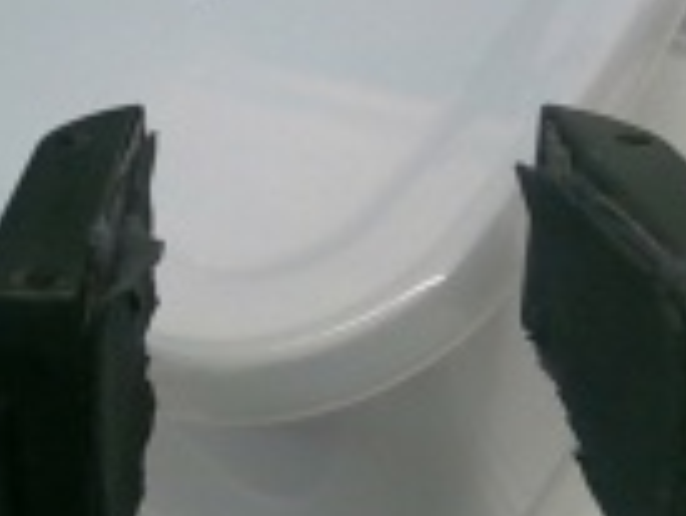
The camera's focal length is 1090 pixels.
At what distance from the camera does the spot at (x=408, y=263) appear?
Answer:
109 millimetres
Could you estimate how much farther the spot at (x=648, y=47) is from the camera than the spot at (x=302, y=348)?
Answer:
21 millimetres
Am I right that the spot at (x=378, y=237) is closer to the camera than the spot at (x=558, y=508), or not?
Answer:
yes
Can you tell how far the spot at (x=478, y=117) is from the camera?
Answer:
123 millimetres
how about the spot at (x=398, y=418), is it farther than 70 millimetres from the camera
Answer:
yes
